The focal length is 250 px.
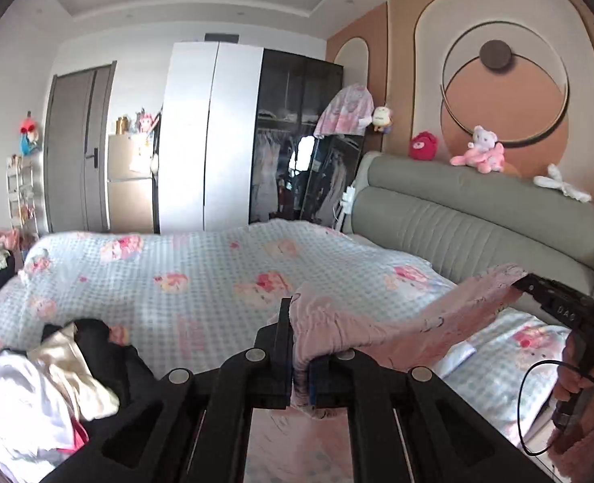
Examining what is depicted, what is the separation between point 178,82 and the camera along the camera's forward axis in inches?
59.64

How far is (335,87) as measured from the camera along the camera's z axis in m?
1.996

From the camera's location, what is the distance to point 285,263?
1018 mm

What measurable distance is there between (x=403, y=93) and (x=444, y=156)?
1.830 ft

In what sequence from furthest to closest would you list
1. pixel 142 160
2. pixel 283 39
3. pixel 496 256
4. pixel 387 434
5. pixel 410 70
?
pixel 283 39, pixel 142 160, pixel 410 70, pixel 496 256, pixel 387 434

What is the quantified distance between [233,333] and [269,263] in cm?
41.3

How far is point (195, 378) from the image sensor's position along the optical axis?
0.209 ft

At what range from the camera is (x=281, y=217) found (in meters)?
2.274

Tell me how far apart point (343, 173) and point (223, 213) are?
118.4cm

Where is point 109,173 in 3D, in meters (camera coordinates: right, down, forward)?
(-1.616, -0.586, 1.630)

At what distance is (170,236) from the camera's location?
3.430ft

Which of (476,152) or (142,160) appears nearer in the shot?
(476,152)

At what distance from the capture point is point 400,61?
1.246 metres

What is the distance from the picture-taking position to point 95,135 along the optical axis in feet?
5.616

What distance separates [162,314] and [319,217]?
1.855 metres

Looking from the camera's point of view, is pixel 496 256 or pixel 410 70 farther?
pixel 410 70

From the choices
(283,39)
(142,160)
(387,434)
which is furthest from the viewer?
(283,39)

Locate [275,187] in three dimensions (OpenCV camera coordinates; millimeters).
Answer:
(-191, -481, 2163)

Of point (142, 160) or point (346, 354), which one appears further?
point (142, 160)

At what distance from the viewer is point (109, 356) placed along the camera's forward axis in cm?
33.3

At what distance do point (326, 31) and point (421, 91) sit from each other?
164.6cm

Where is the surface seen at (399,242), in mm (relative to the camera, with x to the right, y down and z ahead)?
(519, 5, 1182)

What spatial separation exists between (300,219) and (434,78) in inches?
65.11
